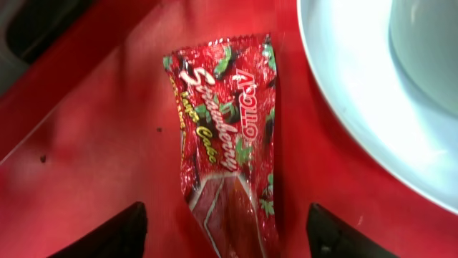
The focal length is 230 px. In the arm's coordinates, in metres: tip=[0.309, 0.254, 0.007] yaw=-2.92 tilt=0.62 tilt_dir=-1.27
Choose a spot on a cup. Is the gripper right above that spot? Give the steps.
Cup: at (424, 18)
Where the gripper would land: (227, 210)
Offset right in the image ~ 0.093 m
Offset up in the image ~ 0.088 m
Image right, in the arm's axes = (cos(yaw), sin(yaw)) = (cos(-2.92), sin(-2.92)) = (-0.976, -0.220)
Image up, in the arm's axes = (-sin(yaw), cos(yaw)) = (0.220, -0.976)
Move = offset right * image right + offset up * image up = 0.093 * (-0.976, -0.220) + 0.088 * (0.220, -0.976) = (-0.071, -0.106) m
New position = tip + move = (0.309, 0.254) + (-0.071, -0.106) = (0.238, 0.148) m
Distance to move = sqrt((-0.071)**2 + (-0.106)**2) = 0.128 m
Lined up (within 0.02 m)? 0.128 >= 0.02, so no
